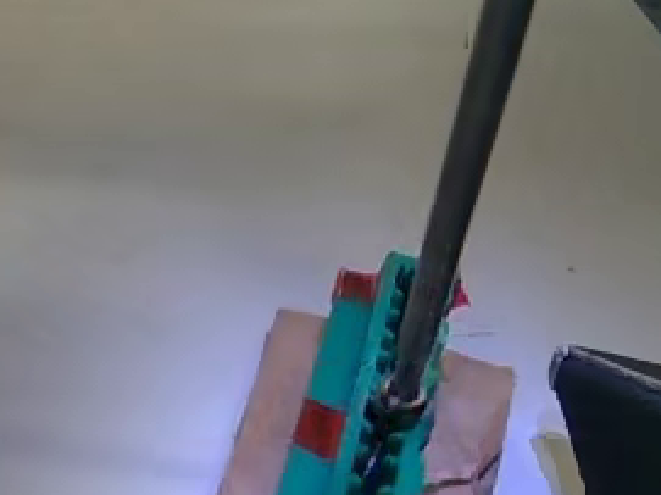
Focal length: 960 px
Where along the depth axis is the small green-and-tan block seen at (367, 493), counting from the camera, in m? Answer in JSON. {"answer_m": 0.097}
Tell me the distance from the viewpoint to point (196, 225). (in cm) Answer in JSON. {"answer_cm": 14.5}
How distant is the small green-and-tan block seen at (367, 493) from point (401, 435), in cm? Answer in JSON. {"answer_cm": 0.8}
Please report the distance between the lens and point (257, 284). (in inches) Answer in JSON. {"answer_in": 5.3}
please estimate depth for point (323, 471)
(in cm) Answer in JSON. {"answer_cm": 10.0}
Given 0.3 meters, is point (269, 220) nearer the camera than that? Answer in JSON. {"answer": true}
